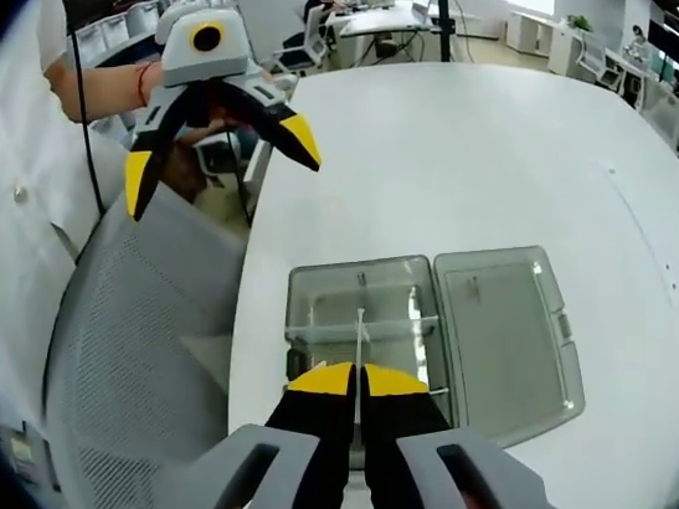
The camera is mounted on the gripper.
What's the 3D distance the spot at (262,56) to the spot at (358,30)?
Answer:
Looks like 122.1 inches.
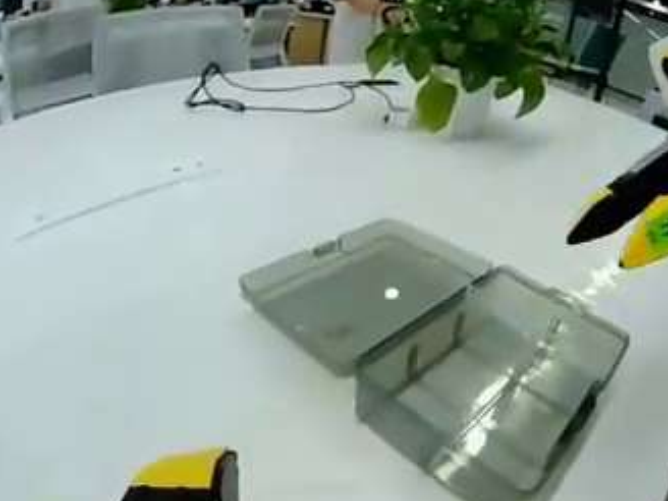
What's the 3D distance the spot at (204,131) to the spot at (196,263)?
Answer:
Looks like 14.6 inches.
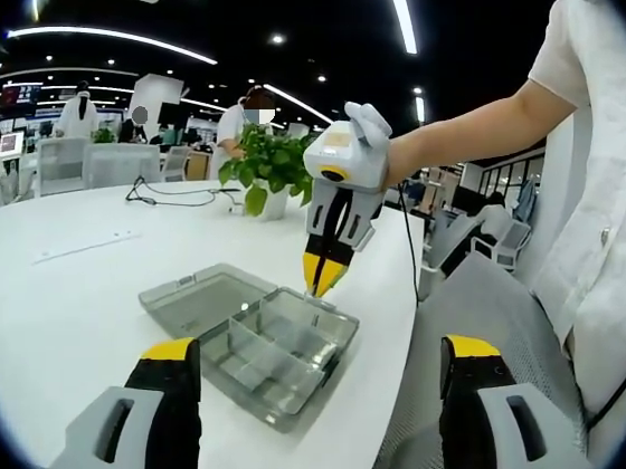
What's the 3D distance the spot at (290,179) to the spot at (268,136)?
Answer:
Looks like 6.3 inches.
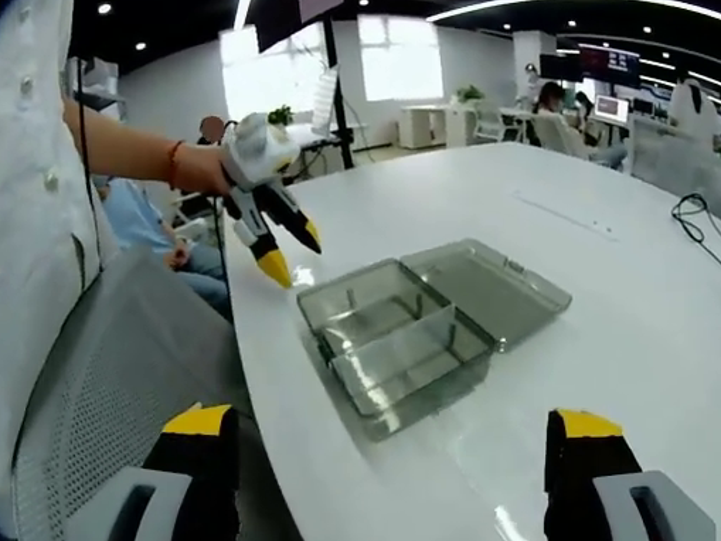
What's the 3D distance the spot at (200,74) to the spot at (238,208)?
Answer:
Looks like 202.5 inches.
